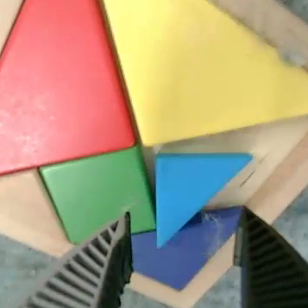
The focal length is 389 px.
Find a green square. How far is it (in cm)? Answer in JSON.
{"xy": [96, 190], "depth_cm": 14.3}
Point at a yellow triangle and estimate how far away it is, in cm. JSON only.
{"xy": [199, 57], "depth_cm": 12.3}
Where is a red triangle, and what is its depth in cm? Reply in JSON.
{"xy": [44, 91], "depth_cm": 12.5}
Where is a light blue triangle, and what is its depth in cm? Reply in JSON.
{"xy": [190, 187], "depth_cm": 14.3}
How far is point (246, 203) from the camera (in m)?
0.15
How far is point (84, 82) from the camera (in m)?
0.12
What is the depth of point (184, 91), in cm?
12.8
